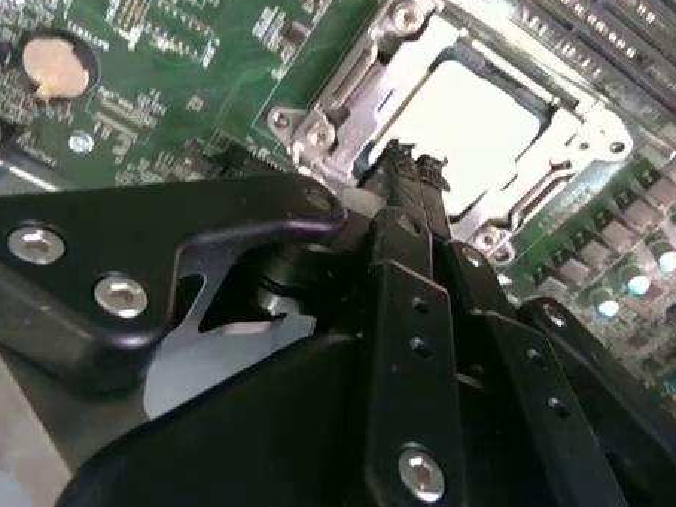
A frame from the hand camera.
- ok so the point at column 460, row 152 and the point at column 597, row 471, which one is further away from the camera in this shot
Answer in a sentence.
- Comparing the point at column 460, row 152 with the point at column 597, row 471, the object at greater depth is the point at column 460, row 152.
- What's the distance between the point at column 119, row 379 and the cpu cover @ column 343, row 85? Answer in a sentence.
- The distance separating the point at column 119, row 379 and the cpu cover @ column 343, row 85 is roughly 0.125 m.
- Tell me the distance from the viewpoint to the cpu cover @ column 343, row 85. Answer in a sentence.
- The depth of the cpu cover @ column 343, row 85 is 0.174 m.
- distance camera the point at column 194, row 200
Answer in a sentence.
- The point at column 194, row 200 is at a depth of 0.093 m.
- Please estimate how far the point at column 597, row 471 lies from the point at column 559, row 149. Answer in a sentence.
- The distance separating the point at column 597, row 471 and the point at column 559, row 149 is roughly 0.131 m.
- Camera-wise, the point at column 119, row 379 or the point at column 253, row 18, which is closer? Answer in a sentence.
- Looking at the point at column 119, row 379 and the point at column 253, row 18, what sits nearer the lens is the point at column 119, row 379.
- Please compute the straight-line distance between the point at column 194, row 200 and the point at column 137, row 94. Answer in a sentence.
- Going straight from the point at column 194, row 200 to the point at column 137, row 94 covers 0.112 m.
